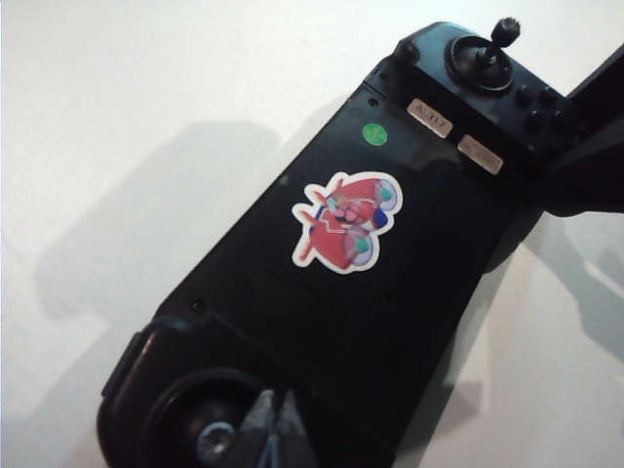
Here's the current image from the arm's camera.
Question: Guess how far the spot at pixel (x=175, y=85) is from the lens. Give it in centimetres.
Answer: 18.0 centimetres.

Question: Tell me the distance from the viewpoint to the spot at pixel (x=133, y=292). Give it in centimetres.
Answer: 15.0 centimetres.

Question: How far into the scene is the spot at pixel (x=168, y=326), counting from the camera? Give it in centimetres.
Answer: 11.6 centimetres.

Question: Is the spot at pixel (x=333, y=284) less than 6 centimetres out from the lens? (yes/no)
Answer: No.

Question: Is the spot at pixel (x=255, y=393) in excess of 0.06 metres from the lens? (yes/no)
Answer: Yes.

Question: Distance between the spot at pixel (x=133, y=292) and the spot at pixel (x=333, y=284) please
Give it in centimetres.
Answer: 6.9 centimetres.

